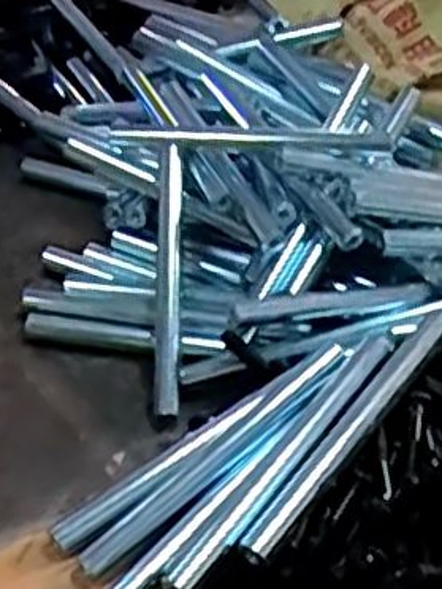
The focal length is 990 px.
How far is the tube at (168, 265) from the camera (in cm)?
58.4
